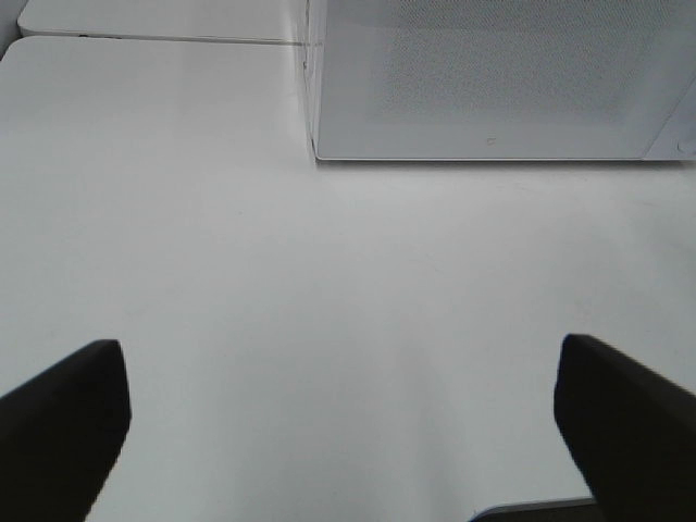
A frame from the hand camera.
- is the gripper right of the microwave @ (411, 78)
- No
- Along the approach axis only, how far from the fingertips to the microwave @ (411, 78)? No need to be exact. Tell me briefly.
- The microwave @ (411, 78): 379mm.
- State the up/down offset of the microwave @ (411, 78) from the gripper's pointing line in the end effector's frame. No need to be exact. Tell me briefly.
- Offset is 36mm up.
